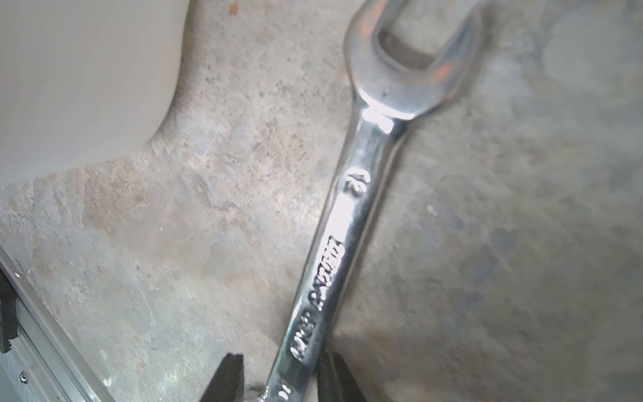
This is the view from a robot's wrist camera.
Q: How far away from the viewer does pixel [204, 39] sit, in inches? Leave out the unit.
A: 3.7
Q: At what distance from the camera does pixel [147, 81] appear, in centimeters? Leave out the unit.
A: 8.6
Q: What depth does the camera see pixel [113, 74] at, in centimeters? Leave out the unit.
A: 7.4
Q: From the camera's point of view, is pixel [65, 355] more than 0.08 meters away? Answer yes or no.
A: Yes.
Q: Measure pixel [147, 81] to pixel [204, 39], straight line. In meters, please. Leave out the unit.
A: 0.022
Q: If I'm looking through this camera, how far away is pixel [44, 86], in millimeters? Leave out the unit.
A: 60
